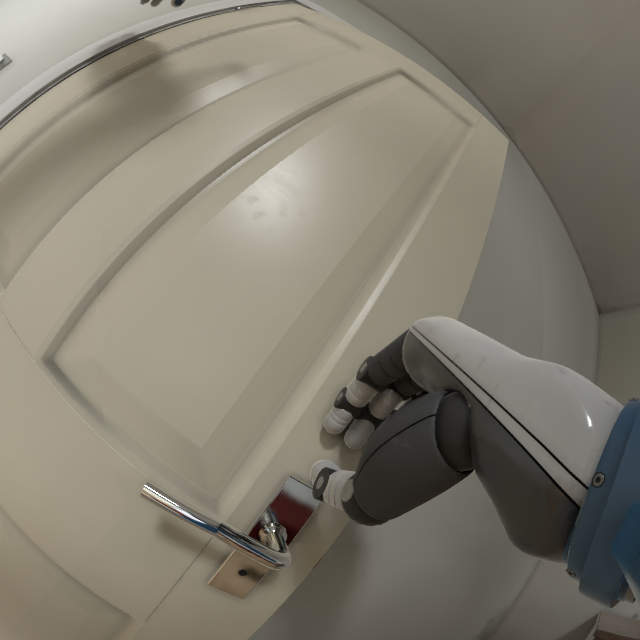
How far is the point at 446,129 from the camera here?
45.5cm

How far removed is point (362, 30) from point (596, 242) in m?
1.366

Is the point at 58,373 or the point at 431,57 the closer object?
the point at 58,373

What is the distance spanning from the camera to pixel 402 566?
0.369 meters

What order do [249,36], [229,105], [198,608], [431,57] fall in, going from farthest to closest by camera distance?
[431,57] → [249,36] → [229,105] → [198,608]

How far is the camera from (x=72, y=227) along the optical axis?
211mm

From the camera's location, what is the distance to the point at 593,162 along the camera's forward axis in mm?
647

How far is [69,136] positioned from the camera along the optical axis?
0.738 feet

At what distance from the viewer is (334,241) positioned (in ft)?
0.988

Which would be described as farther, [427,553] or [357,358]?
[427,553]

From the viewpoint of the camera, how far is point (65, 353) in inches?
7.73

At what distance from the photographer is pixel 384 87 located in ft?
1.439

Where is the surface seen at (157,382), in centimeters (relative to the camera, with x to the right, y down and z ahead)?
(-14.2, 5.4, 21.7)

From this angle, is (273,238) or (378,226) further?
(378,226)

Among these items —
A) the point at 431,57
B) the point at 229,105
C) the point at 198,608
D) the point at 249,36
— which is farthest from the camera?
the point at 431,57

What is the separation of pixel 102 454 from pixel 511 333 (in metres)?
0.757

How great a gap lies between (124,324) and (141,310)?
0.069 ft

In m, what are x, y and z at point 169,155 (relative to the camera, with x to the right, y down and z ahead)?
(-0.175, -0.192, 0.261)

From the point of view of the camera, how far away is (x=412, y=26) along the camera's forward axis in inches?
25.98

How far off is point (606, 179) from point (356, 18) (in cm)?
117.1

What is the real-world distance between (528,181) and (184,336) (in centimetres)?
125.1

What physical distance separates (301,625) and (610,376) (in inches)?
64.34

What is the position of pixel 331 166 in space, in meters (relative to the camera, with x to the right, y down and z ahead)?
(0.015, -0.196, 0.327)
